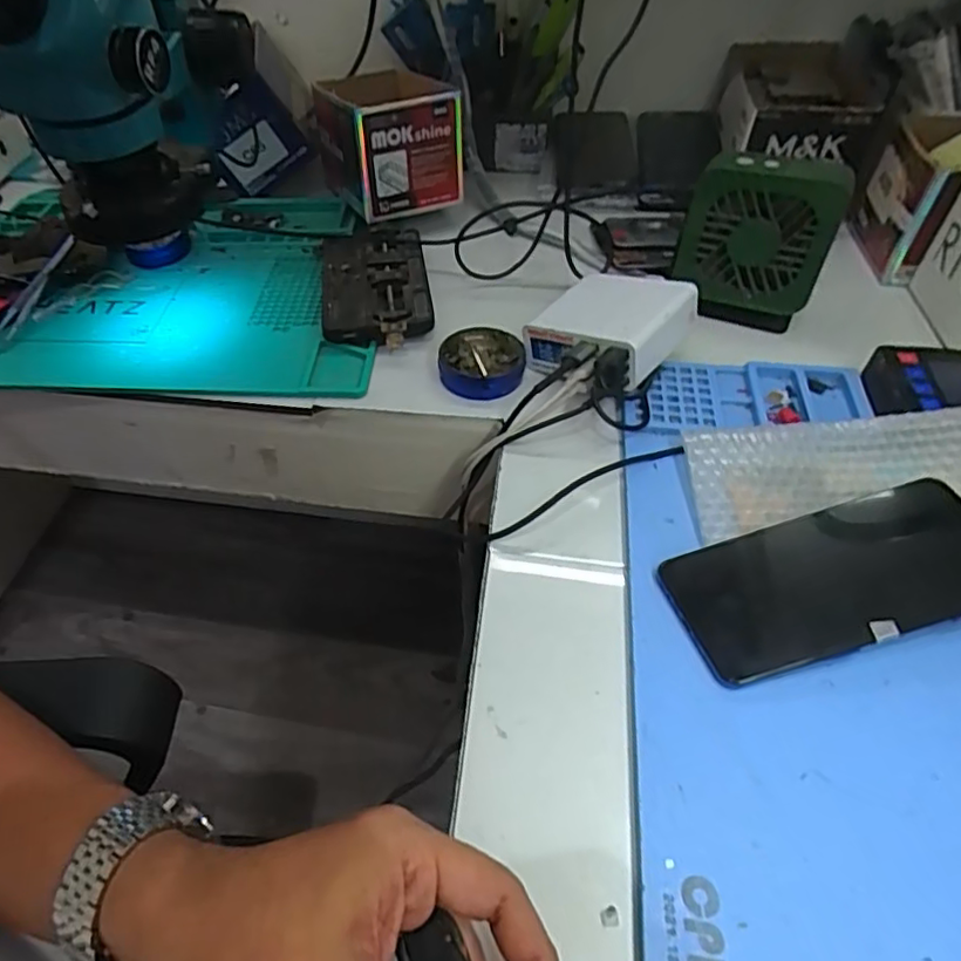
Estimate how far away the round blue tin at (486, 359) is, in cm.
48.7
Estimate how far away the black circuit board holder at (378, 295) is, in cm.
54.7
